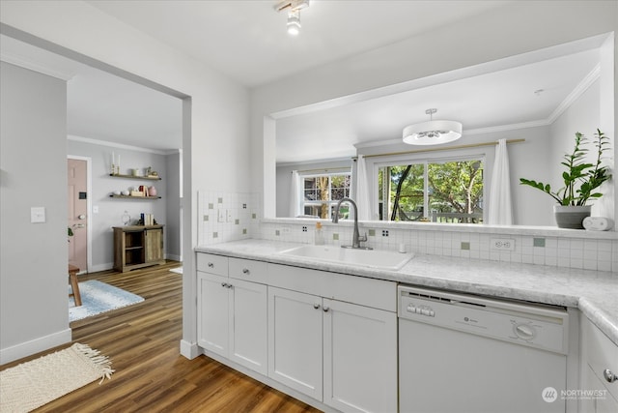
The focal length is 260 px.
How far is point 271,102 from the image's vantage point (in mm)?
2430

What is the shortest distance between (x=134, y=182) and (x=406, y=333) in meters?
5.89

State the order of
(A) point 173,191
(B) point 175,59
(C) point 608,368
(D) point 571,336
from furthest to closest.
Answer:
1. (A) point 173,191
2. (B) point 175,59
3. (D) point 571,336
4. (C) point 608,368

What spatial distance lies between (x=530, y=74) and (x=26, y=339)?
4804 millimetres

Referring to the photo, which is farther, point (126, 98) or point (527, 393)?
point (126, 98)

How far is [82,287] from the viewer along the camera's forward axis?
12.4ft

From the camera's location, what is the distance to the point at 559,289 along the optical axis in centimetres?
103

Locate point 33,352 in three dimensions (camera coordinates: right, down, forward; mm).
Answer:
(-2183, 1154, 2096)

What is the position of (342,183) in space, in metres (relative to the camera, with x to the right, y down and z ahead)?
(0.85, -0.59, 6.73)

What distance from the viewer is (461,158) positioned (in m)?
4.44

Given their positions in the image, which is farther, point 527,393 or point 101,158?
point 101,158

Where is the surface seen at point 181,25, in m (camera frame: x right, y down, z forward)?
(-0.82, -1.16, 1.70)

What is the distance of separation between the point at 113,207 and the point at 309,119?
420 cm

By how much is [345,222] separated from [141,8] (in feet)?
6.20

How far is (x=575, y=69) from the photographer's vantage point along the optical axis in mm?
2283

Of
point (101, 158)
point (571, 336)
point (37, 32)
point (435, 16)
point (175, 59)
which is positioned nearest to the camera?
point (571, 336)

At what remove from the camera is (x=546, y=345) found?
0.97 metres

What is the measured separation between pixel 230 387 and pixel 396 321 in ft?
4.04

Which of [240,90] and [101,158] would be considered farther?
[101,158]

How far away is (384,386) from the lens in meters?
1.30

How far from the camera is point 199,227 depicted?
6.93ft

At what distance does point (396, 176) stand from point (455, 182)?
1.01 metres

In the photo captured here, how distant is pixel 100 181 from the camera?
16.1 feet
